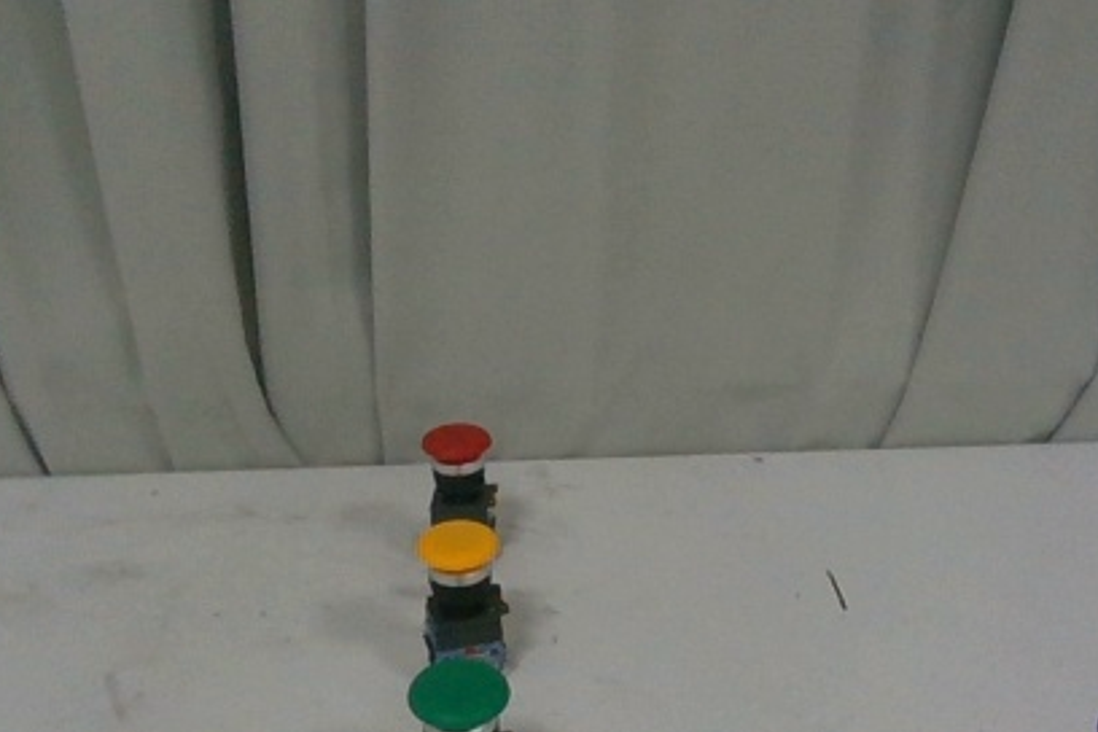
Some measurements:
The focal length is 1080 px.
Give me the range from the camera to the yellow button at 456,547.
48.3cm from the camera.

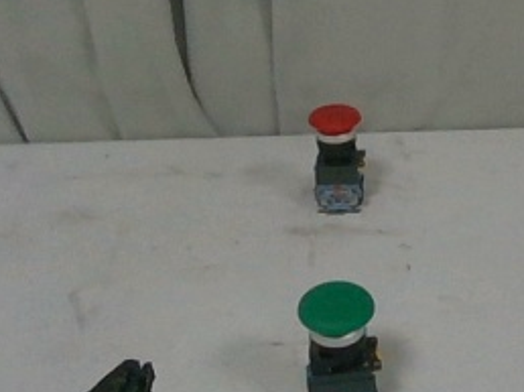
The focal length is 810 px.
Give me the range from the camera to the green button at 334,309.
39.3cm from the camera.

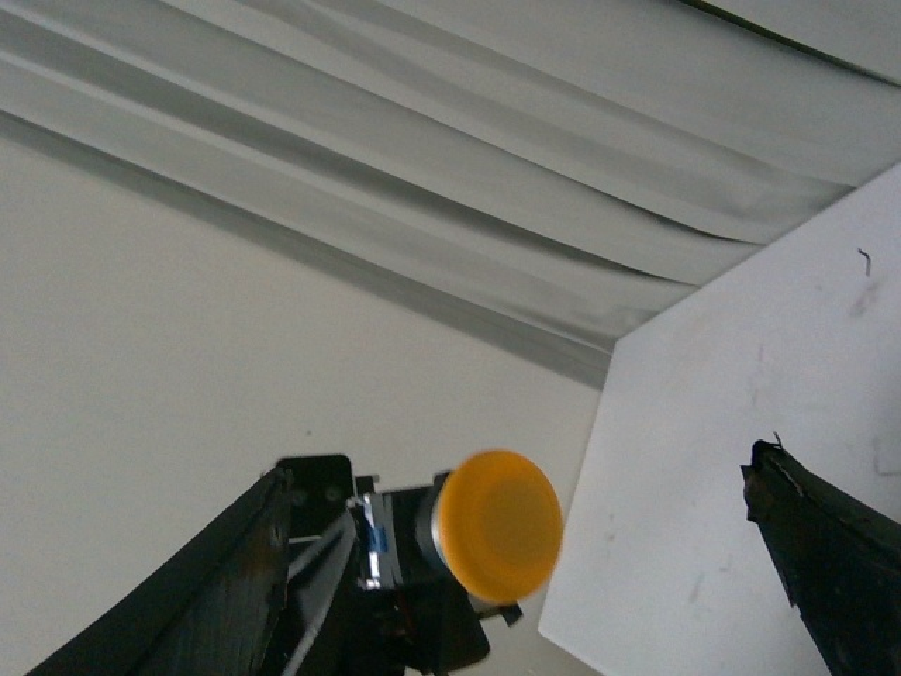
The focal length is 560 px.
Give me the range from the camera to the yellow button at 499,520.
11.9cm from the camera.

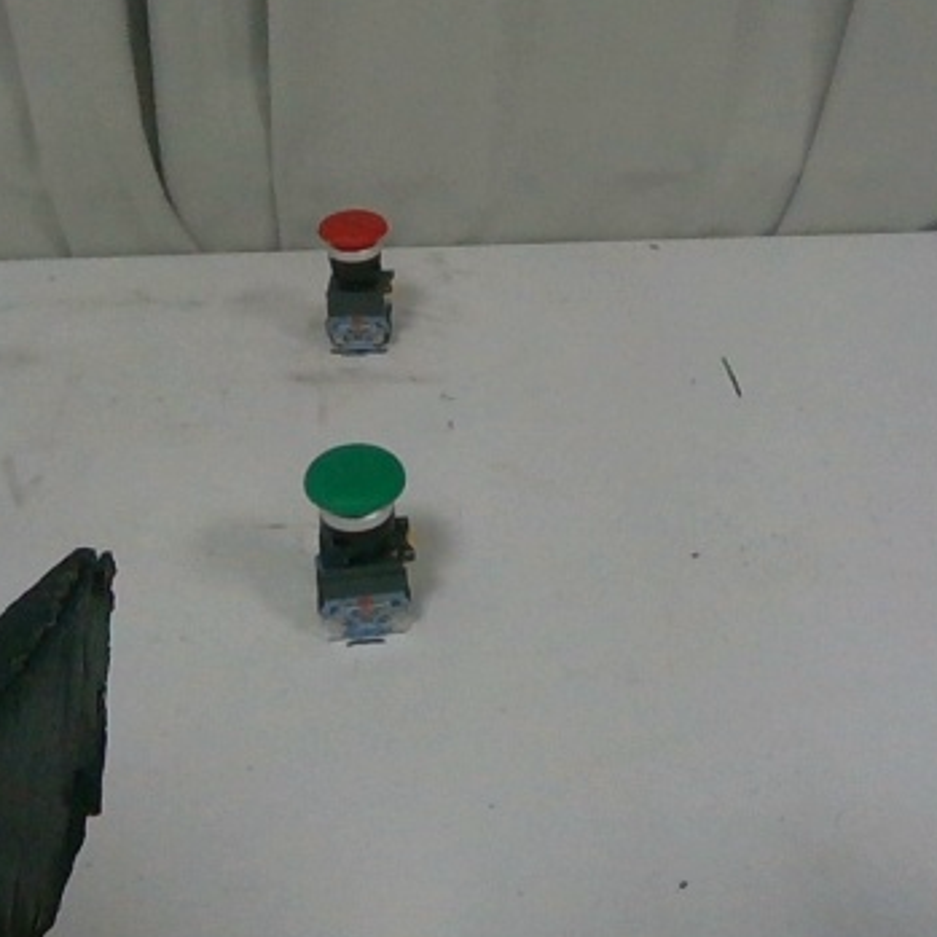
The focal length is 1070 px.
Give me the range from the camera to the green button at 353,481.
39.3cm from the camera.

